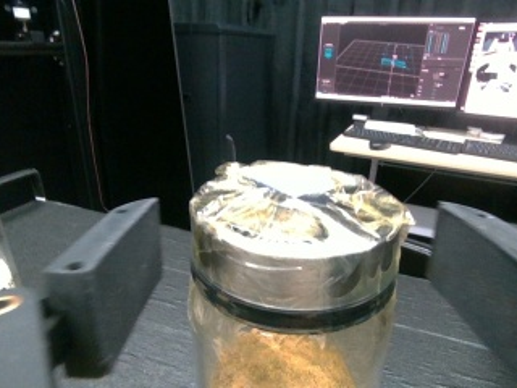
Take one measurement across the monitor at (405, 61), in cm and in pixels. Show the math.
True span ~ 65.6 cm
Edges: (319, 59), (466, 63)
Span in pixels = sqrt((466 - 319)**2 + (63 - 59)**2) = 147 px
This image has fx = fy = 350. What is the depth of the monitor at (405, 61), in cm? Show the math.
Distance from the camera = focal length * true span / span in pixels = 350 * 65.6 / 147 = 156.2 cm
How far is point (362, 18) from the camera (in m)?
1.625
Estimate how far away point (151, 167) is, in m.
1.378
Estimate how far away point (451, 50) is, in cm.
154.4
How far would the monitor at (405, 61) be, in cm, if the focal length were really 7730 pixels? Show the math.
Distance from the camera = focal length * true span / span in pixels = 7730 * 65.6 / 147 = 3449.6 cm
